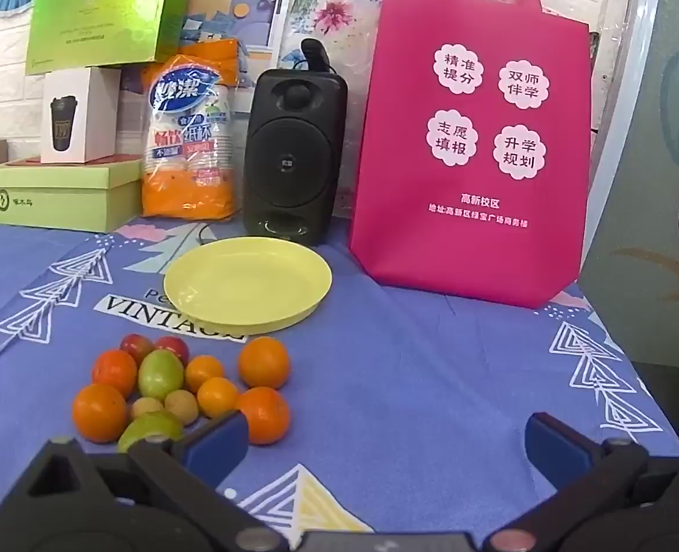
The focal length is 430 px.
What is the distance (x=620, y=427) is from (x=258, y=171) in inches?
20.37

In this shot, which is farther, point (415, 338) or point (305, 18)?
point (305, 18)

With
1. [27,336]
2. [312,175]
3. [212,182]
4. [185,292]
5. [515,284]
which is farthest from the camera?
[212,182]

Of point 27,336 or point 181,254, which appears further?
point 181,254

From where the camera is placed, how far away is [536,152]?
500mm

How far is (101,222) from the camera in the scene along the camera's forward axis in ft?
1.805

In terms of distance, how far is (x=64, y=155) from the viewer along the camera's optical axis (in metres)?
0.561

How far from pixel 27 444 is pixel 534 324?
20.91 inches

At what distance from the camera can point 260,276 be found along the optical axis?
504 mm

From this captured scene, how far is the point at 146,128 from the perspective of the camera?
1.923ft

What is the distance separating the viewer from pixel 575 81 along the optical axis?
48.4 centimetres

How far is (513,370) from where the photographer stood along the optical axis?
0.398m

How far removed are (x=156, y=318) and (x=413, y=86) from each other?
0.394 m

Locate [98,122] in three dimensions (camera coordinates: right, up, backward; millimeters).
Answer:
(-385, 247, -580)

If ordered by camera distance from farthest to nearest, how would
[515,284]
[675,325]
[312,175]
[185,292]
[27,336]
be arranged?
[675,325]
[312,175]
[515,284]
[185,292]
[27,336]

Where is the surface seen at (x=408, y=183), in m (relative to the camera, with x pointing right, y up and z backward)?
(0.079, 0.109, -0.498)

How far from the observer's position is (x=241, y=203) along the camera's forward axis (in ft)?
2.212

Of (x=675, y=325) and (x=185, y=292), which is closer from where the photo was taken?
(x=185, y=292)

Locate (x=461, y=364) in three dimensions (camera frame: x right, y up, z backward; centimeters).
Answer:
(11.7, -8.5, -39.9)

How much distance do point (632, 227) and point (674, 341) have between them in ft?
1.089

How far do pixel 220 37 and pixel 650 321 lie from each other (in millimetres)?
980

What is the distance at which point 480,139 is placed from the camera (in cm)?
50.7

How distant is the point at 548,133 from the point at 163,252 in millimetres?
523
